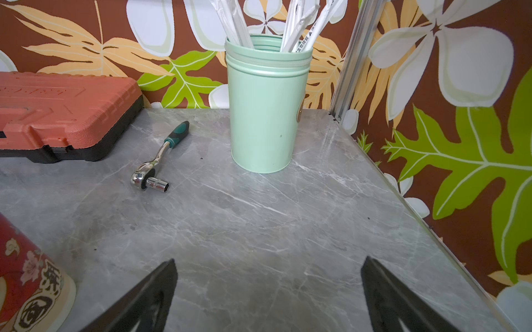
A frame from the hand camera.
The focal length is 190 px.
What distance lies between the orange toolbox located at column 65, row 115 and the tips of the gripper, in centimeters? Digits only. 33.4
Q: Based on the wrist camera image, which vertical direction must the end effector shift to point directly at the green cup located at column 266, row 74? up
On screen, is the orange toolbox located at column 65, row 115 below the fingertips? no
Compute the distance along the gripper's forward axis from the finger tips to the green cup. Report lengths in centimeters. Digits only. 15.7
